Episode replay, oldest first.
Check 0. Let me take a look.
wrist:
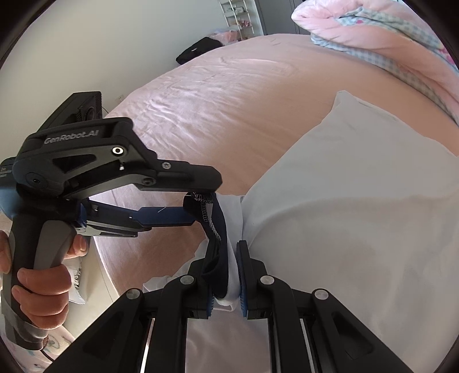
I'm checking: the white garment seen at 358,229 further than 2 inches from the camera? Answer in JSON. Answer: {"value": true}
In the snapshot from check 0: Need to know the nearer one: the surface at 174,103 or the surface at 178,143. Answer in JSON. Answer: {"value": "surface at 178,143"}
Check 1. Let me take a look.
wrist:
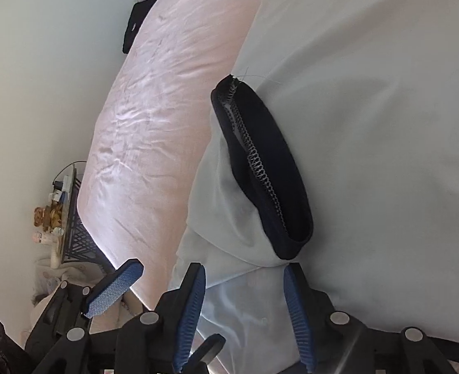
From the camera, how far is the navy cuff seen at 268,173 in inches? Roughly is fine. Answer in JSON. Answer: {"value_in": 5}
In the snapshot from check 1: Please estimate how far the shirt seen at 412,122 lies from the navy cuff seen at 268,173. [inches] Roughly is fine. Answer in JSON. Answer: {"value_in": 3}
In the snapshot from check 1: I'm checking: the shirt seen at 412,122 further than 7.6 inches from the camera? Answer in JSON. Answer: {"value": false}
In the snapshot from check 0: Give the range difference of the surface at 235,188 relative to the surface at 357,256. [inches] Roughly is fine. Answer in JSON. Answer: {"value_in": 3}
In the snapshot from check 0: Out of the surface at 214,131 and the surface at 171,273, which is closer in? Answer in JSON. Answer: {"value": "surface at 171,273"}
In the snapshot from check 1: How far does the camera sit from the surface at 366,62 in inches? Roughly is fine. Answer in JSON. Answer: {"value_in": 4}
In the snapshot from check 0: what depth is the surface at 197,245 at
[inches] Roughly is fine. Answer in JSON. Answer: {"value_in": 6}
